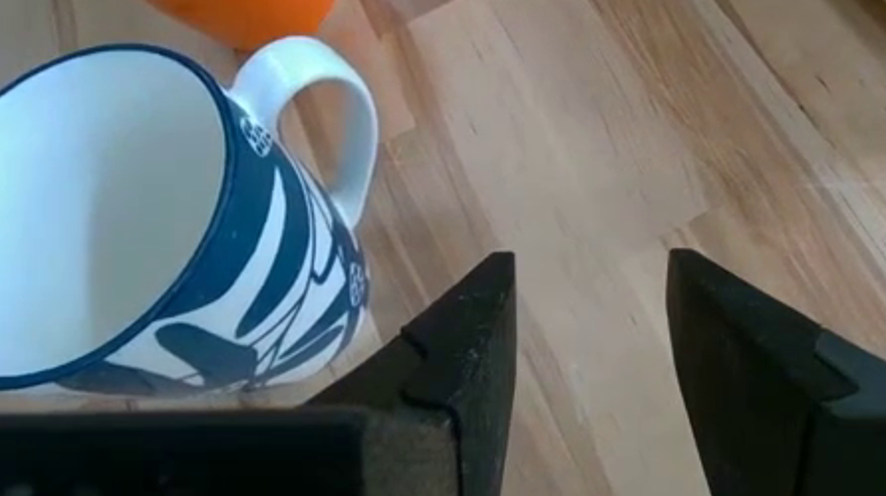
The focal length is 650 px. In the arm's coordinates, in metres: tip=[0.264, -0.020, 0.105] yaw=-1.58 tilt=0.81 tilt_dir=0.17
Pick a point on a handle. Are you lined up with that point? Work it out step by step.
Handle: at (293, 64)
Spot straight below the gripper: (634, 373)
Offset right in the picture ≈ -0.079 m
Offset up in the picture ≈ 0.064 m
Picture right, in the arm's axes = (cos(yaw), sin(yaw)) = (cos(-1.58), sin(-1.58)) = (-0.009, -1.000)
Picture up, in the arm's axes = (-sin(yaw), cos(yaw)) = (1.000, -0.009)
Move = offset right × picture right + offset up × picture up = -0.079 × (-0.009, -1.000) + 0.064 × (1.000, -0.009) = (0.065, 0.078) m
Target = tip + move = (0.264, -0.020) + (0.065, 0.078) = (0.329, 0.058) m
Length of the move = √(0.065² + 0.078²) = 0.102 m
Lined up (within 0.02 m)? 0.102 ≥ 0.02, so no
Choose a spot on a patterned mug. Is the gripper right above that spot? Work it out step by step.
Patterned mug: at (124, 254)
Spot straight below the gripper: (634, 373)
Offset right in the picture ≈ -0.135 m
Offset up in the picture ≈ 0.024 m
Picture right, in the arm's axes = (cos(yaw), sin(yaw)) = (cos(-1.58), sin(-1.58)) = (-0.009, -1.000)
Picture up, in the arm's axes = (-sin(yaw), cos(yaw)) = (1.000, -0.009)
Move = offset right × picture right + offset up × picture up = -0.135 × (-0.009, -1.000) + 0.024 × (1.000, -0.009) = (0.025, 0.135) m
Target = tip + move = (0.264, -0.020) + (0.025, 0.135) = (0.289, 0.115) m
Length of the move = √(0.025² + 0.135²) = 0.137 m
Lined up (within 0.02 m)? 0.137 ≥ 0.02, so no
